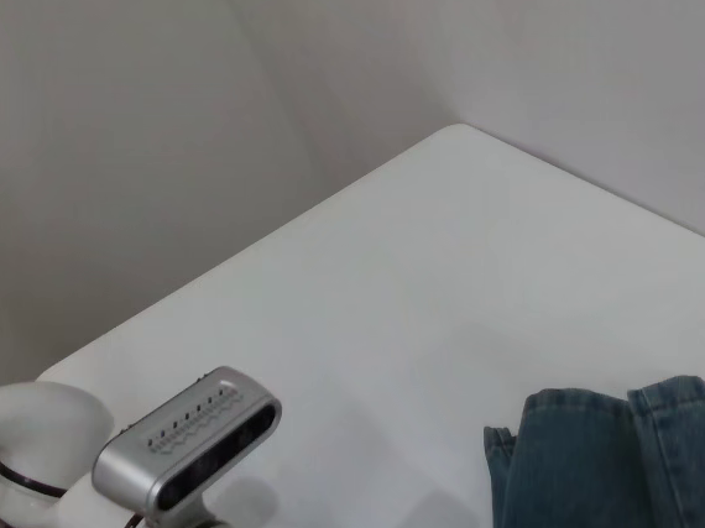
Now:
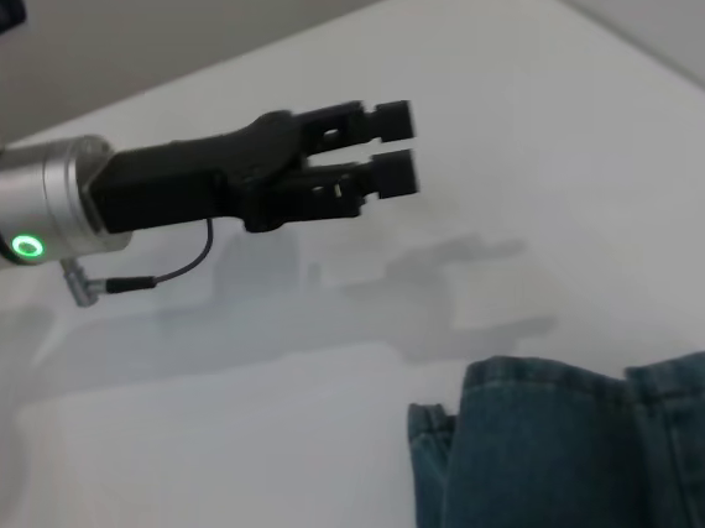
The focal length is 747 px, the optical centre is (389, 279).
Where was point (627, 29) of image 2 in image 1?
[561, 165]
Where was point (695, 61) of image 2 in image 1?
[612, 183]
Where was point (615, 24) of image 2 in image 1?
[552, 162]
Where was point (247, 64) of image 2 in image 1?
[281, 240]
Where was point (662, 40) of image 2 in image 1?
[586, 171]
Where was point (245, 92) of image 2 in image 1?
[283, 261]
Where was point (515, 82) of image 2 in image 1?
[485, 219]
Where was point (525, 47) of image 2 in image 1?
[489, 191]
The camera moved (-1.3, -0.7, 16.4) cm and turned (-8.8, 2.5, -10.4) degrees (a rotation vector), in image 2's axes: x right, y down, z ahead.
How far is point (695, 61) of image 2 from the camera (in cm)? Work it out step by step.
In image 1: (612, 183)
Lens distortion: small
Without the rotation = (612, 183) rotated by (8.8, -2.5, 10.4) degrees = (607, 106)
Disparity in x = 607 − 695 = -88 px
Pixels from centre = 607 − 389 = 218 px
Depth = (focal length × move right − pixels from centre × move ahead) / disparity = (747 × (-1.3) − 218 × 16.4) / (-88) = (-971.1 − 3575.2) / (-88) = -4546.3 / (-88) = 51.7 cm
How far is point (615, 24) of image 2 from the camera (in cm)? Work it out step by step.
In image 1: (552, 162)
Lens distortion: small
Without the rotation = (552, 162) rotated by (8.8, -2.5, 10.4) degrees = (553, 73)
Disparity in x = 553 − 615 = -62 px
Pixels from centre = 553 − 389 = 164 px
Depth = (focal length × move right − pixels from centre × move ahead) / disparity = (747 × (-1.3) − 164 × 16.4) / (-62) = (-971.1 − 2689.6) / (-62) = -3660.7 / (-62) = 59.0 cm
